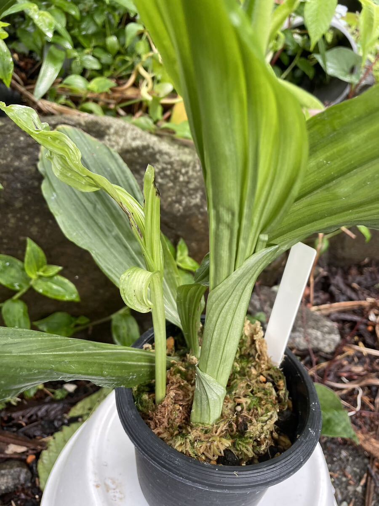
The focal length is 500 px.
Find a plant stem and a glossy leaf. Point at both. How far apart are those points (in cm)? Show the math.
Plant stem: pixel (159, 338), depth: about 31.6 cm
Glossy leaf: pixel (111, 216), depth: about 40.4 cm
Offset in the image plane: about 9.5 cm
Depth offset = 40.4 - 31.6 = 8.8 cm
Straight-line distance = sqrt(offset in the image plane^2 + depth offset^2) = sqrt(9.5^2 + 8.8^2) = 12.9 cm
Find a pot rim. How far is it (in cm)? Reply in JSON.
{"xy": [215, 471], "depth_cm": 29.9}
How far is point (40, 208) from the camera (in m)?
0.525
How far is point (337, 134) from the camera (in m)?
0.229
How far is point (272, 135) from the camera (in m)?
0.217
